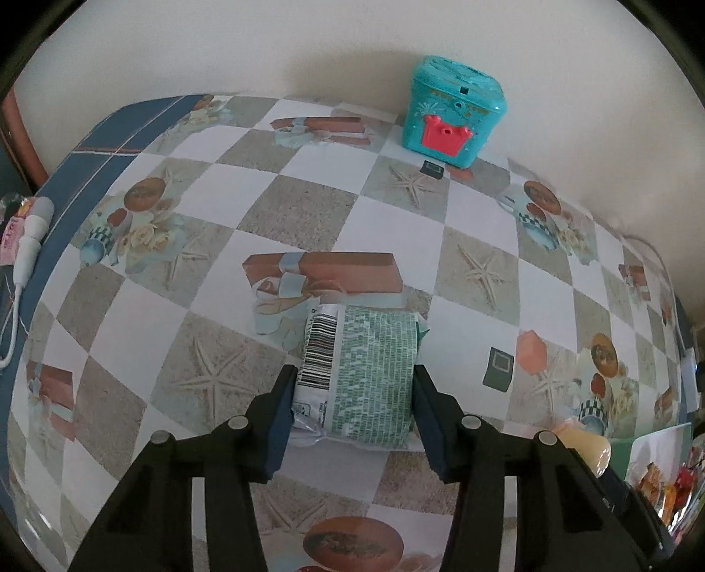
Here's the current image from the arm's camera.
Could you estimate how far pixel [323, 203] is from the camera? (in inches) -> Somewhere near 7.1 in.
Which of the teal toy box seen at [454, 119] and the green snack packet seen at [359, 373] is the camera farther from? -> The teal toy box is the farther one.
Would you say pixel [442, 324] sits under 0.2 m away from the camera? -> yes
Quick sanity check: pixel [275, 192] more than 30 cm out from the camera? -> no
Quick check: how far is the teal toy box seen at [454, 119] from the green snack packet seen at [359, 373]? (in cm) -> About 20.5 cm, straight-line.
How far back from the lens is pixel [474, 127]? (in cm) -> Close to 17.0 cm.
